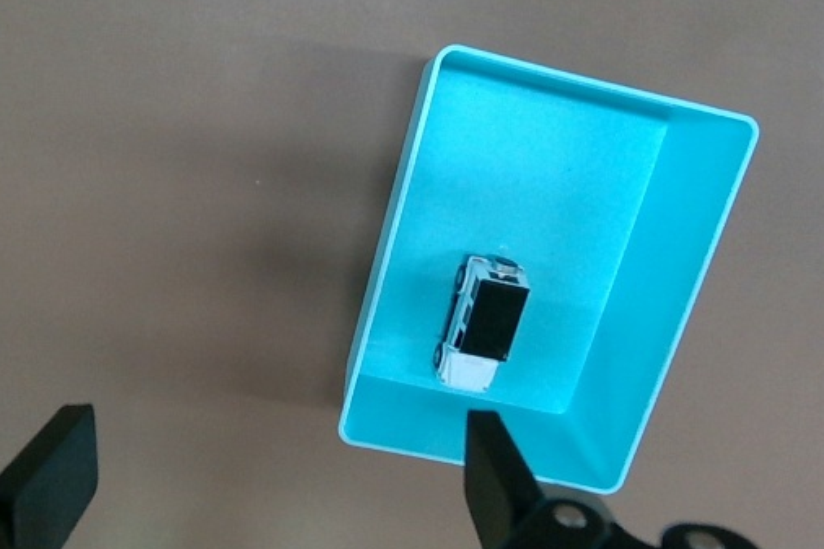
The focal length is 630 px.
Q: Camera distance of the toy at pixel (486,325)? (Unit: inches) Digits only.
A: 21.1
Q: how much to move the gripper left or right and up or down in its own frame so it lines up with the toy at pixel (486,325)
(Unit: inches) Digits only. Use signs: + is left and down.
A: -5.9, 3.6
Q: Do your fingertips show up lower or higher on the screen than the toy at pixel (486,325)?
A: lower
